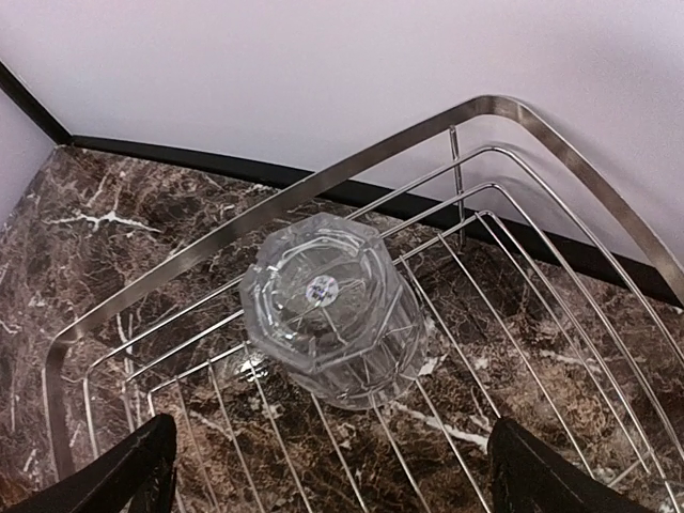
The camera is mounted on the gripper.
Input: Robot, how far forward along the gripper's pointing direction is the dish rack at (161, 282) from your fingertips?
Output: ~92 mm.
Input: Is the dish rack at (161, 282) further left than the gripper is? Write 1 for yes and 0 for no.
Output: 1
